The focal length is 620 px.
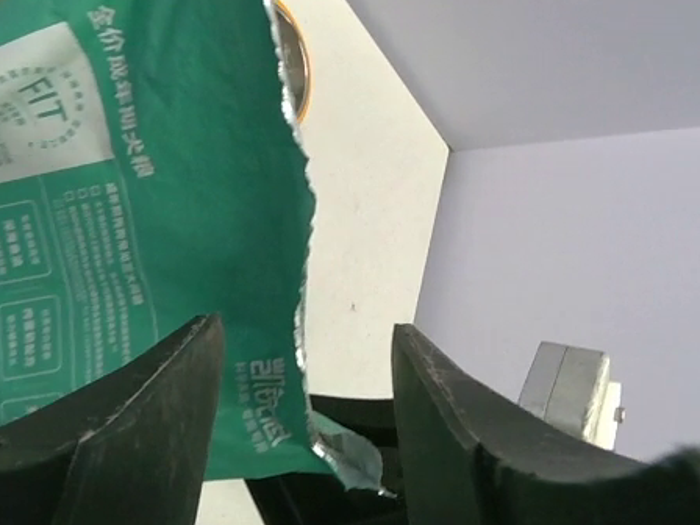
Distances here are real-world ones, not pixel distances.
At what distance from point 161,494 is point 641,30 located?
2.949 ft

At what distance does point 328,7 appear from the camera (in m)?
0.796

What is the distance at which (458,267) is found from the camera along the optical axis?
3.566ft

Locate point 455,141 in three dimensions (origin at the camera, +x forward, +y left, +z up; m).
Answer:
(1.168, -0.198, 0.228)

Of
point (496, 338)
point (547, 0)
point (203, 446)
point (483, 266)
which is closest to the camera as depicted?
point (203, 446)

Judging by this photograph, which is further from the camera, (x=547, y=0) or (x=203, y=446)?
(x=547, y=0)

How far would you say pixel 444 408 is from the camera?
9.1 centimetres

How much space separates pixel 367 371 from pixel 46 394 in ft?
2.269

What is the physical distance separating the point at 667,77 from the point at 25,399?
933mm

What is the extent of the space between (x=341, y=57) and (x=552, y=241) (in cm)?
46.5

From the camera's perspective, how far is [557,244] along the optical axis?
1.015 meters

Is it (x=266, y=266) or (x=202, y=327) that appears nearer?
(x=202, y=327)

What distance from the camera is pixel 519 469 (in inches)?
2.48

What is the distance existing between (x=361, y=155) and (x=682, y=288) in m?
0.496

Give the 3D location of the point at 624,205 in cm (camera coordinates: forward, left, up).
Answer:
(98.8, -43.4, 9.0)

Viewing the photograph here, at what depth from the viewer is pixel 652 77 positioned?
0.896m

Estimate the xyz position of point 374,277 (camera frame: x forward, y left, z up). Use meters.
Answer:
(0.904, -0.035, -0.022)

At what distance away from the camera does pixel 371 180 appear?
2.921 feet

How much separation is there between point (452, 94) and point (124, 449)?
1.023 meters

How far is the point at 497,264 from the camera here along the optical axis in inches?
41.44

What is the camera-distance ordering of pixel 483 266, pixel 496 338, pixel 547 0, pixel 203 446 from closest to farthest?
pixel 203 446 → pixel 547 0 → pixel 496 338 → pixel 483 266

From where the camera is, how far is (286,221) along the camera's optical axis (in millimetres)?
184

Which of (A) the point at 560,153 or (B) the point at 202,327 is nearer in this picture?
(B) the point at 202,327
